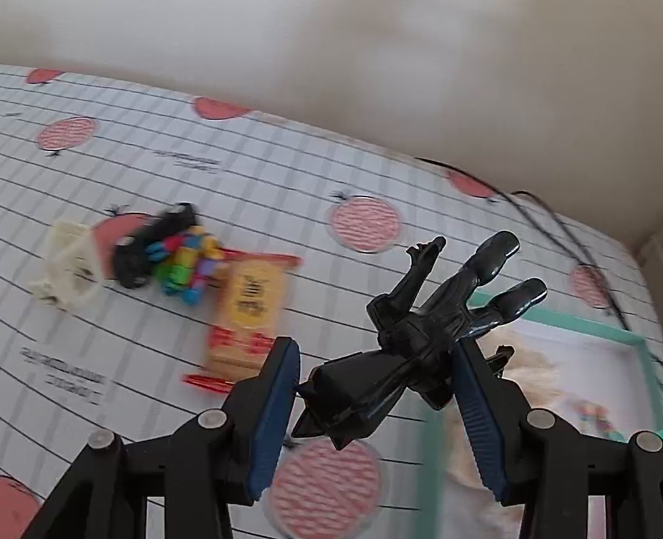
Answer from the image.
Comparing how far point 110,307 and point 297,226 are from the camera, the farther is point 297,226.
Point 211,168 appears at a camera distance of 32.4 centimetres.
Point 397,90 is at a depth of 41.7 centimetres.
